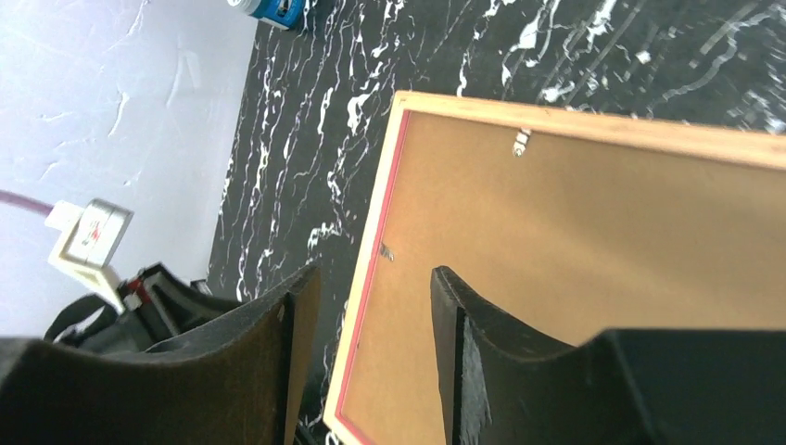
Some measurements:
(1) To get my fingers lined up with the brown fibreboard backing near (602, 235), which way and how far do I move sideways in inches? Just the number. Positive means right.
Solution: +5.4
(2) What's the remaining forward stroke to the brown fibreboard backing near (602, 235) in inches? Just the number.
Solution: 2.8
